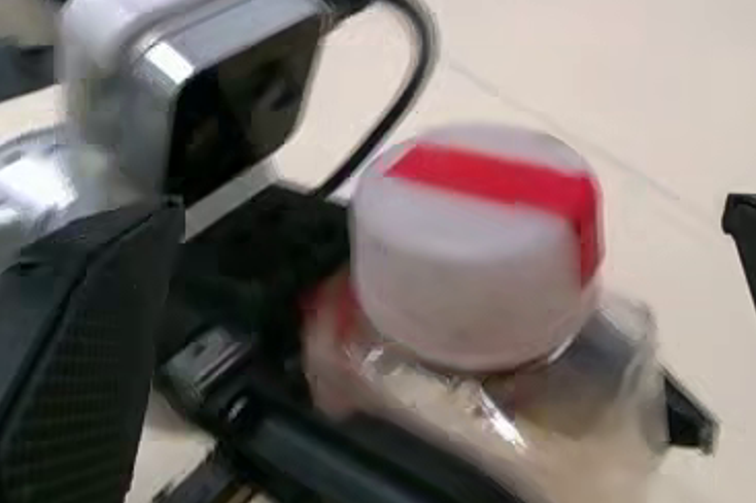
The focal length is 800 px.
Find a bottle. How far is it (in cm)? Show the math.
Location: (472, 328)
Endpoints: (455, 449), (600, 190)
Apparent size = √((600 − 455)² + (449 − 190)²) = 297 px
Actual size ≈ 4.6 cm
Depth = focal length × actual size ÷ apparent size = 800 × 4.6 ÷ 297 = 12.4 cm
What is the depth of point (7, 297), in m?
0.070
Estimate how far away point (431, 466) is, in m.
0.125
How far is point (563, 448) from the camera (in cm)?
12.1
